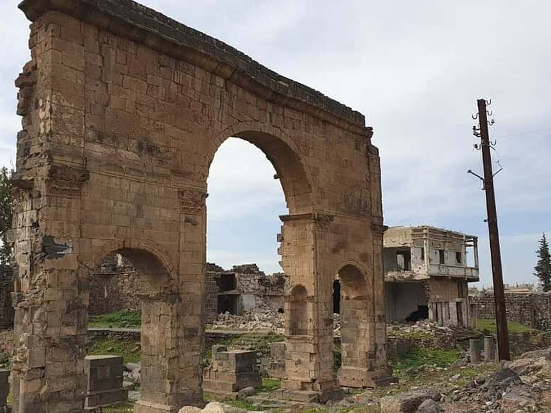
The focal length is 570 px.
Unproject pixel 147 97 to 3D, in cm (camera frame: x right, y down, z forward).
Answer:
(-232, -198, 1020)

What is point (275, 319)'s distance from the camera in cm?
2534

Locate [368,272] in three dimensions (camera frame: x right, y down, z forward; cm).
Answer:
(255, 181, 1570)

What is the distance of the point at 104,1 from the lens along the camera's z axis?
9314mm

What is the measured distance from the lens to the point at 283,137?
1336 centimetres

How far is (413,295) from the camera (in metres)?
31.7

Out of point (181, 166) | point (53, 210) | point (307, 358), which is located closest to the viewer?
point (53, 210)

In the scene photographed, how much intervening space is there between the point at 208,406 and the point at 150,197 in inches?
152

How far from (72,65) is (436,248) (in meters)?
25.7

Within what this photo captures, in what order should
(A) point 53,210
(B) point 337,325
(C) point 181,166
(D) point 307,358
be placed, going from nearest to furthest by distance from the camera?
(A) point 53,210 < (C) point 181,166 < (D) point 307,358 < (B) point 337,325

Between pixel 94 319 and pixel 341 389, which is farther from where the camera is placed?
pixel 94 319

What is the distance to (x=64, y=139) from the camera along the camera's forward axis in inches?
343

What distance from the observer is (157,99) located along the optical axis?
10359mm

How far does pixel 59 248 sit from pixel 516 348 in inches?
906

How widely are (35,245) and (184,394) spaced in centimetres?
384

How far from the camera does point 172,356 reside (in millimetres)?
10042

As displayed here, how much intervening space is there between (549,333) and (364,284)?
21.3 m

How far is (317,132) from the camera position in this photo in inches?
574

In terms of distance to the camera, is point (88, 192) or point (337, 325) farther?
point (337, 325)

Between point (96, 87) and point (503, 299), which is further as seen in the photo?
point (503, 299)

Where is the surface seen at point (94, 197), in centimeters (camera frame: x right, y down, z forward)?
(-295, -14, 913)

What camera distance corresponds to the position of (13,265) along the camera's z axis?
8705 millimetres

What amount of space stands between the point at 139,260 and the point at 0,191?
25058mm
